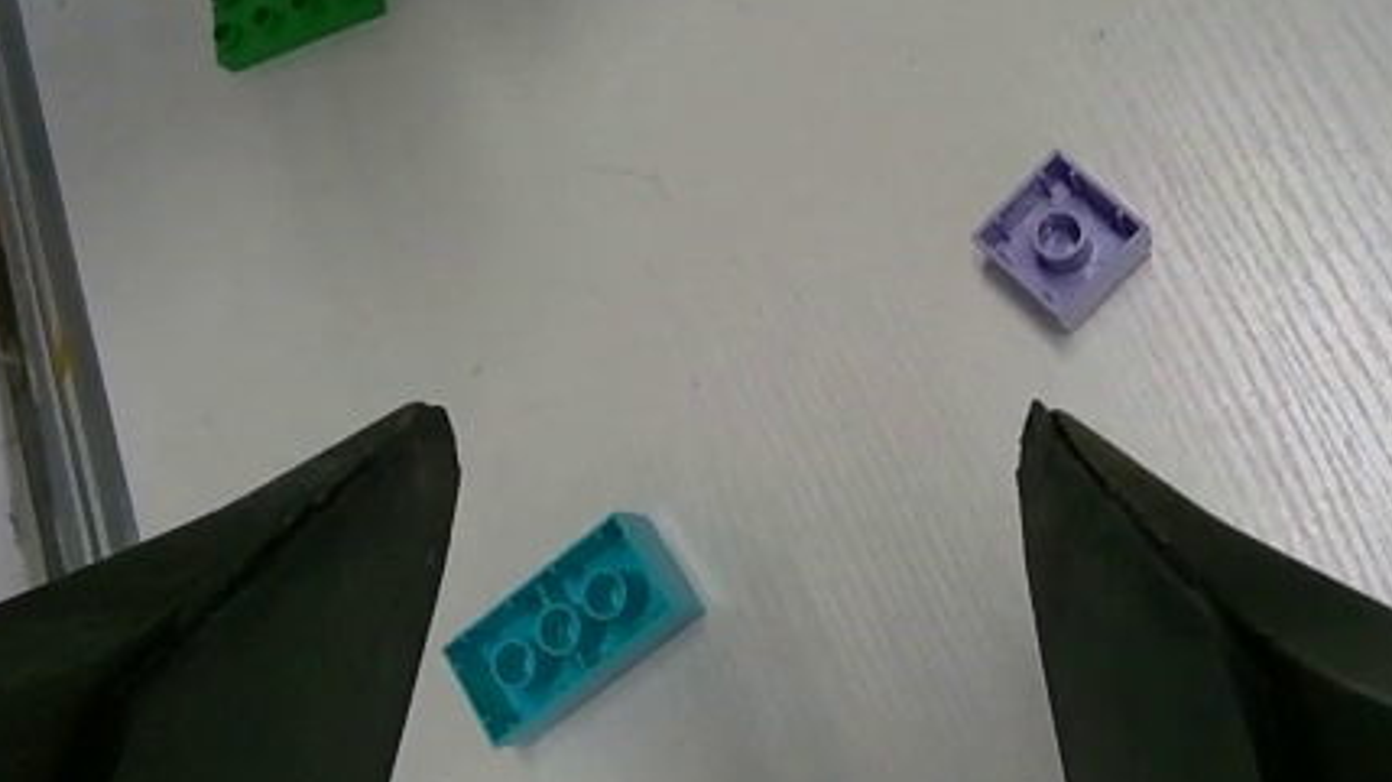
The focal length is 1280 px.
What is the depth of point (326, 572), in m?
0.110
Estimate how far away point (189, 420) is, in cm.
41.8
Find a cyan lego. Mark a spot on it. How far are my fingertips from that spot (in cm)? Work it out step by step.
Where the fingertips would meet: at (735, 439), depth ≈ 14.9 cm
Cyan lego: at (611, 601), depth ≈ 34.8 cm
Ahead = object depth - fingertip depth = 34.8 - 14.9 = 19.9 cm
Right of the fingertips ≈ -4.2 cm
Down from the fingertips ≈ 6.7 cm
Distance = sqrt(ahead^2 + right^2 + down^2) = sqrt(19.9^2 + (-4.2)^2 + 6.7^2) = 21.4 cm
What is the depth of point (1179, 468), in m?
0.319
